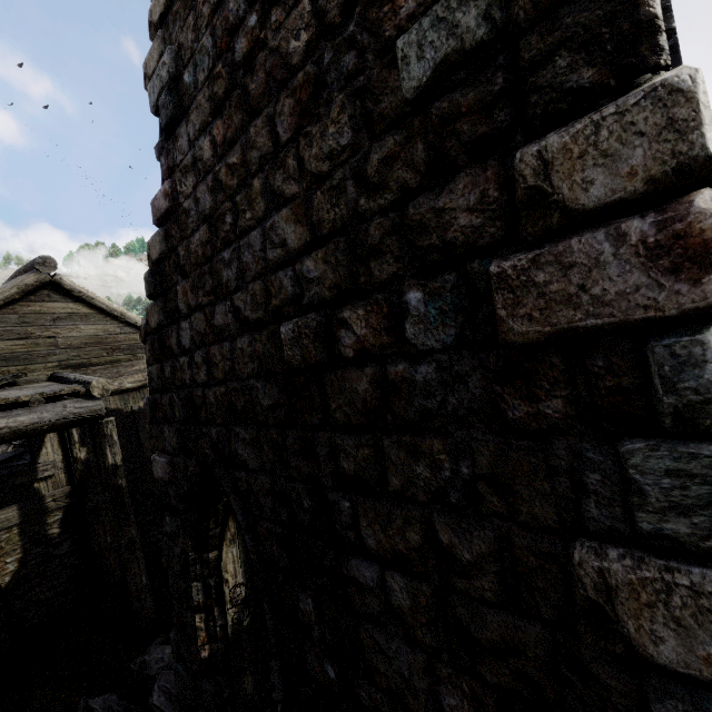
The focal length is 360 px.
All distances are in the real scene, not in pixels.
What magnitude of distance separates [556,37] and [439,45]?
1.76 feet

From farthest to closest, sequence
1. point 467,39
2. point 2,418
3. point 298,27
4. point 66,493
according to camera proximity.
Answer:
point 66,493 > point 2,418 > point 298,27 > point 467,39

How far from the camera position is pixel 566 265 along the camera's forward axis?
1351mm

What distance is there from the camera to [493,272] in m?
1.54

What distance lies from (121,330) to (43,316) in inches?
70.0

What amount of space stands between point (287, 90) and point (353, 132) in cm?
85

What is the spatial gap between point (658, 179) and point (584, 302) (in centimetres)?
43

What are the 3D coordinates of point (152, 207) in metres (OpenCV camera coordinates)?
(-2.57, -1.88, 4.51)

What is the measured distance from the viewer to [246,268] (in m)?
3.11

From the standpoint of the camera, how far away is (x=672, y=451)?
1.19 m

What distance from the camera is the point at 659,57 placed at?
47.4 inches

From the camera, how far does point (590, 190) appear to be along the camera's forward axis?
4.21ft

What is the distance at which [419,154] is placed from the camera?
183 centimetres

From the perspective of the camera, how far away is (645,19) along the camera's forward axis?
121 cm

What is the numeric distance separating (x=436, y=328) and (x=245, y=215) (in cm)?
214

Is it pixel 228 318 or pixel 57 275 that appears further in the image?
pixel 57 275

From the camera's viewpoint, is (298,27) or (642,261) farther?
(298,27)

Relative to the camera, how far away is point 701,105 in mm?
1101

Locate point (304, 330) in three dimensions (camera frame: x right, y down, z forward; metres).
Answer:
(-0.36, -0.17, 2.45)

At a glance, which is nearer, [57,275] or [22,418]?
[22,418]

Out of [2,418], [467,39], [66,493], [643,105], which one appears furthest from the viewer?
[66,493]

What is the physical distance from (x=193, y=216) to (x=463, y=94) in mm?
3132

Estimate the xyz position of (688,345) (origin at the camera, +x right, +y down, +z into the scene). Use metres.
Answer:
(1.06, -0.03, 1.14)
